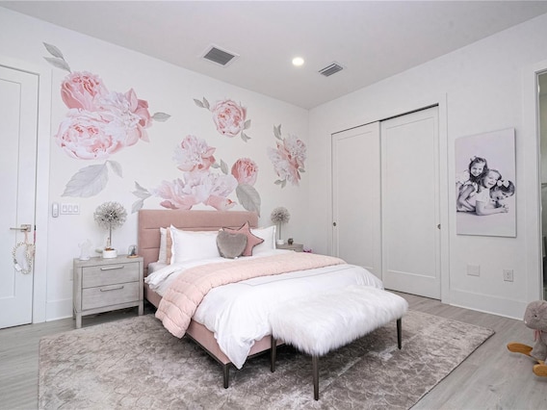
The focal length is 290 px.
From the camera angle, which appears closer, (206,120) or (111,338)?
(111,338)

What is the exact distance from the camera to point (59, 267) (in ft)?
10.3

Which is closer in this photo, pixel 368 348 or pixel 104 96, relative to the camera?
pixel 368 348

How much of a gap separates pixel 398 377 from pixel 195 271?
1657mm

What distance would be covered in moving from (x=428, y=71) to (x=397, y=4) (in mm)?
1351

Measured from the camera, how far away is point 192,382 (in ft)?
6.18

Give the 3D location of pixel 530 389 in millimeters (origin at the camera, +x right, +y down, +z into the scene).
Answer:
(1576, 1132, 1739)

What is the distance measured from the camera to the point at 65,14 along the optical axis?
2975 mm

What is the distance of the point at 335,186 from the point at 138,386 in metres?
3.90

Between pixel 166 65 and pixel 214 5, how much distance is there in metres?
1.37

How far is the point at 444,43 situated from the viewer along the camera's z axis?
3.30 meters

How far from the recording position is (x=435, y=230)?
12.1 ft

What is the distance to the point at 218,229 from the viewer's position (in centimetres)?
402

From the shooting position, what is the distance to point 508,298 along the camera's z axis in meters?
2.99

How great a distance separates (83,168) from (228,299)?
2.42 m

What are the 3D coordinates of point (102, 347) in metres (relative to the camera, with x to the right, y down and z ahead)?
(-1.36, 1.14, 2.41)

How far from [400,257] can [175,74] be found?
12.9ft

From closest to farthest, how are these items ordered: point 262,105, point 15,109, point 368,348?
point 368,348
point 15,109
point 262,105

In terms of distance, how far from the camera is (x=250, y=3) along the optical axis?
8.89 ft

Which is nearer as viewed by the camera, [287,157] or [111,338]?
[111,338]

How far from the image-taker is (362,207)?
4.54m

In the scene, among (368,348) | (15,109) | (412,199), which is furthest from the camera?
(412,199)

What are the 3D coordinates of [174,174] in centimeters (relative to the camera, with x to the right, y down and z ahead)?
(-127, -39, 387)
